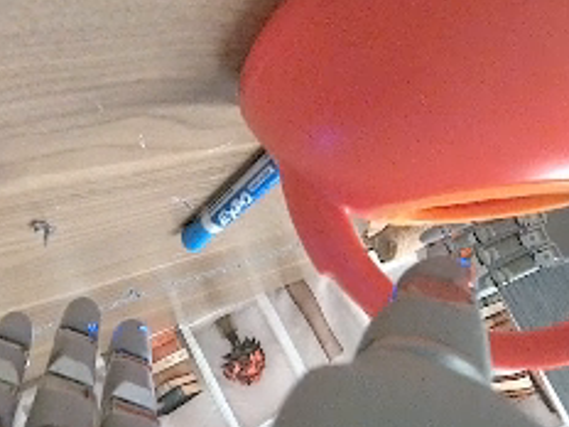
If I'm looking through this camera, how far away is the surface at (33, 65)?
About 163 millimeters from the camera.

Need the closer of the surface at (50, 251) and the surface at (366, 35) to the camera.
The surface at (366, 35) is in front.

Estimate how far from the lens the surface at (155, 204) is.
I'd say 325 millimeters.

